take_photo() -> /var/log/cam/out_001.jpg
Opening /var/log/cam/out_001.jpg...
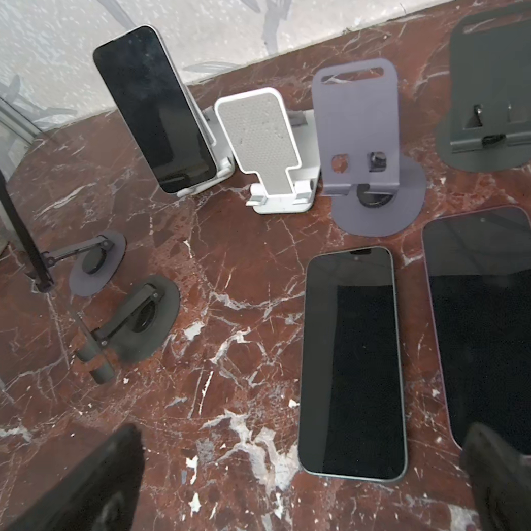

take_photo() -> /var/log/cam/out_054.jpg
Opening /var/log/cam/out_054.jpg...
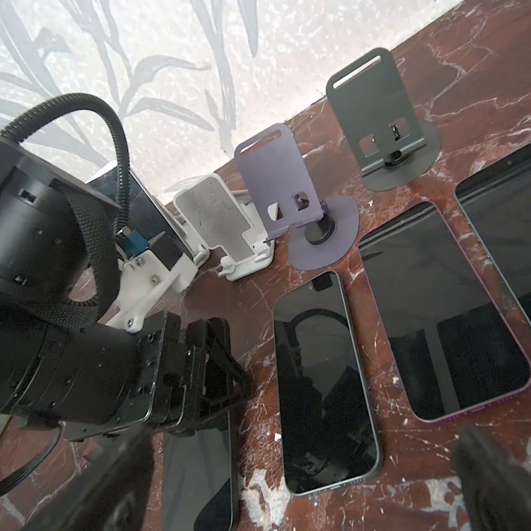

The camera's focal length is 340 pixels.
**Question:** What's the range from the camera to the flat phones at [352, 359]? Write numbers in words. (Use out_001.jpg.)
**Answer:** twenty-four centimetres

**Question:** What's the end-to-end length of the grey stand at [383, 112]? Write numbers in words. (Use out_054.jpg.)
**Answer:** eleven centimetres

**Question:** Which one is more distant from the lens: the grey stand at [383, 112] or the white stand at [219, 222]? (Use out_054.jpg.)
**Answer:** the white stand

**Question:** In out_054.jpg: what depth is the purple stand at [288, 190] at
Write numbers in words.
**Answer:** thirty centimetres

